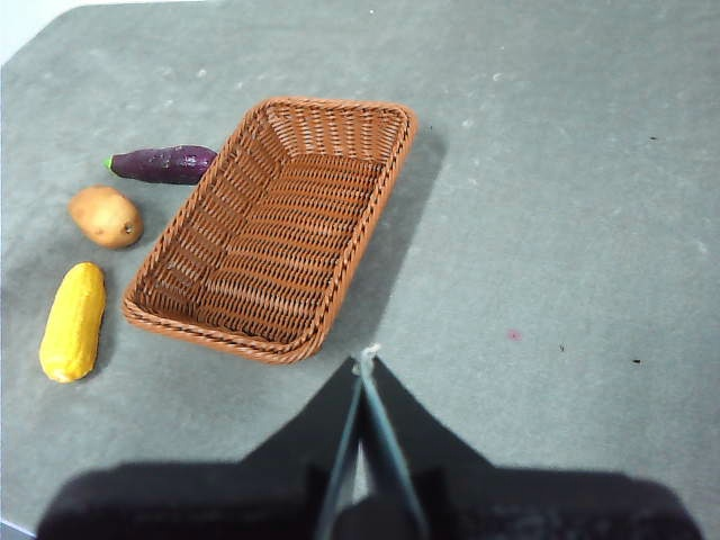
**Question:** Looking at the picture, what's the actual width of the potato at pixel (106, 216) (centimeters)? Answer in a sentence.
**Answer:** The potato at pixel (106, 216) has a width of 5.6 centimeters.

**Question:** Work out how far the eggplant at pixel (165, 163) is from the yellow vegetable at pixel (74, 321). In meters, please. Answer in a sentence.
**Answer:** The distance separating the eggplant at pixel (165, 163) and the yellow vegetable at pixel (74, 321) is roughly 0.204 meters.

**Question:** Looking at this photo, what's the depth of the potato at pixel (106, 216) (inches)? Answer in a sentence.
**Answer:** From where the picture was taken, the potato at pixel (106, 216) is about 20.6 inches away.

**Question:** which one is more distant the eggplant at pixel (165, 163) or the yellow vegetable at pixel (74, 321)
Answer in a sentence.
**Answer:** When the eggplant at pixel (165, 163) and the yellow vegetable at pixel (74, 321) are compared by camera distance, the farther is the eggplant.

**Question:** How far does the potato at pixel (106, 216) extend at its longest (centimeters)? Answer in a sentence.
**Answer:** The true length of the potato at pixel (106, 216), not its pixel size, is 7.9 centimeters.

